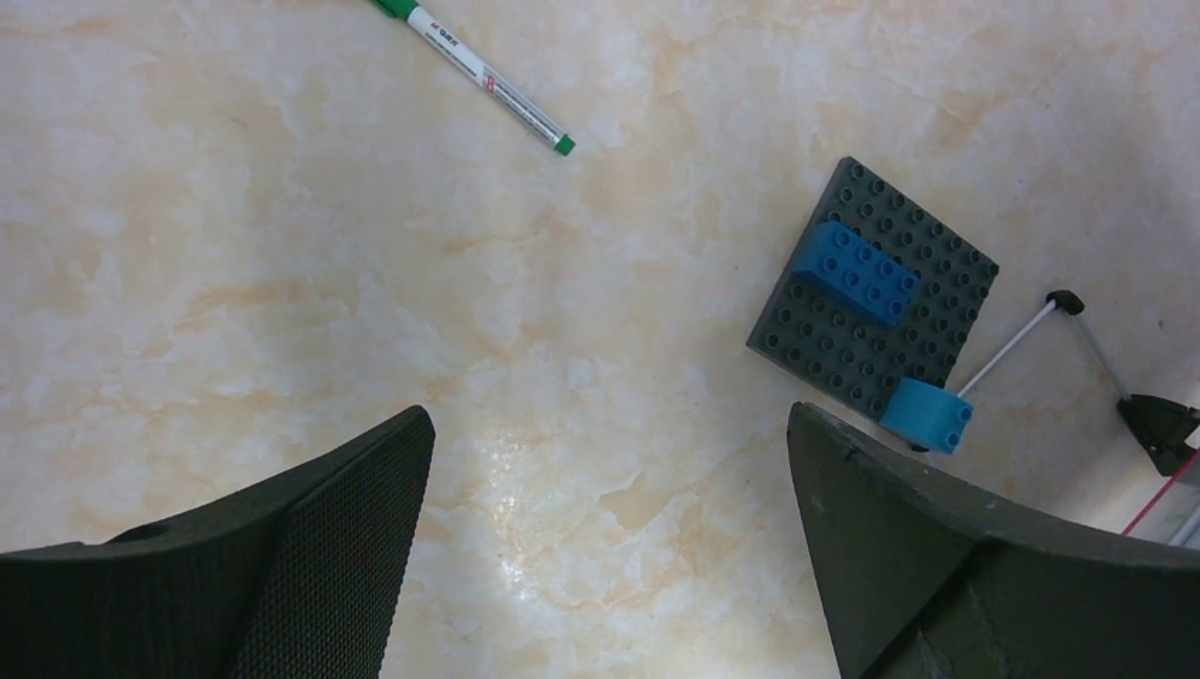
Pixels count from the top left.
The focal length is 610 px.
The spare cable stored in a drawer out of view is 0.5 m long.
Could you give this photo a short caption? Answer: A gripper hovers over a marbled surface with a marker and some toy building bricks.
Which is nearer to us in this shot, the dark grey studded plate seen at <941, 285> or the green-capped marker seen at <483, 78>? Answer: the green-capped marker
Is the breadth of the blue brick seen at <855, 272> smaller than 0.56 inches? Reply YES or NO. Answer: NO
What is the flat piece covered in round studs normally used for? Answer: It is normally used as a base for attaching toy building bricks.
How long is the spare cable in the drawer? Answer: The spare cable is 0.5 m long.
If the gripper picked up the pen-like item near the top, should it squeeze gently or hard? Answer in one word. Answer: Gently
